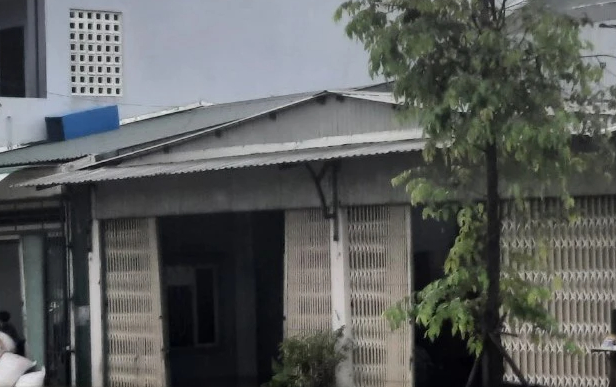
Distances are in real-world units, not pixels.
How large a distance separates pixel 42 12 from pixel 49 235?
213 inches

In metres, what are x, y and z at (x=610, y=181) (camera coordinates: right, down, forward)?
(3.14, -0.12, 18.32)

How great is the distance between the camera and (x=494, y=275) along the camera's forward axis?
16177 mm

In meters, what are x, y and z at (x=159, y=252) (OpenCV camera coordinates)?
(-2.12, 0.84, 24.71)

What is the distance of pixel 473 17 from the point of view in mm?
16120

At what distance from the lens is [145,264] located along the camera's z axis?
2481cm

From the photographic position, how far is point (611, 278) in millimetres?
18781

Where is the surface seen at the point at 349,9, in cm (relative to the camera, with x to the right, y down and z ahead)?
(38, -171, 1617)

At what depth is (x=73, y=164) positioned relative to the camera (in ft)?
83.1

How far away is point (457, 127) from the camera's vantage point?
15912 millimetres

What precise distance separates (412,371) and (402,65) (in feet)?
19.9

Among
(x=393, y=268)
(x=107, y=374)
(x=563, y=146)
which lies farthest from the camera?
(x=107, y=374)

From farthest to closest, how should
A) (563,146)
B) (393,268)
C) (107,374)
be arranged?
(107,374), (393,268), (563,146)

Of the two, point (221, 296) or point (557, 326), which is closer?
point (557, 326)

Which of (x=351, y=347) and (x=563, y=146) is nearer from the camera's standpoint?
(x=563, y=146)

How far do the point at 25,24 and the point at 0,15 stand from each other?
1.46 meters

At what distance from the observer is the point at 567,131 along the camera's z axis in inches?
615

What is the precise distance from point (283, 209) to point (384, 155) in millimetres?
2652

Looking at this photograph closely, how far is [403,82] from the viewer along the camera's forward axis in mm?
16070

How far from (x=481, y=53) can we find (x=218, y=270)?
12.7m

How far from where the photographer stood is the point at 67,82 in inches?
1203

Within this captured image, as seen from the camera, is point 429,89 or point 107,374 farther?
point 107,374

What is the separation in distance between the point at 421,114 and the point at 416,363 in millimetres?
7042
